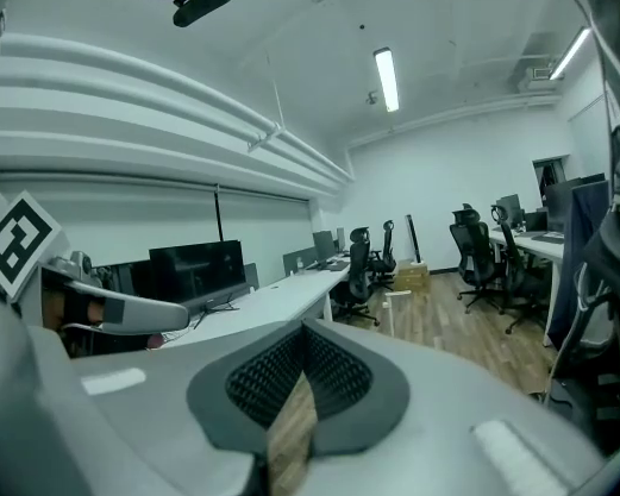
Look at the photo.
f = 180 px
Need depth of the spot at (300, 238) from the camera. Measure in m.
The camera is 2.714 meters from the spot at (300, 238).
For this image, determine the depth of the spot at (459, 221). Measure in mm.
It's about 1694 millimeters away.
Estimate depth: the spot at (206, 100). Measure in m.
Somewhere near 0.752 meters.
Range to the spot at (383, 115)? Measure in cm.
287.9 centimeters, roughly.
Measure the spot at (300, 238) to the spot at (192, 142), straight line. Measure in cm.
Straight line: 192.5 centimeters.
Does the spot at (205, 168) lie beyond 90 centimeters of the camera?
Yep
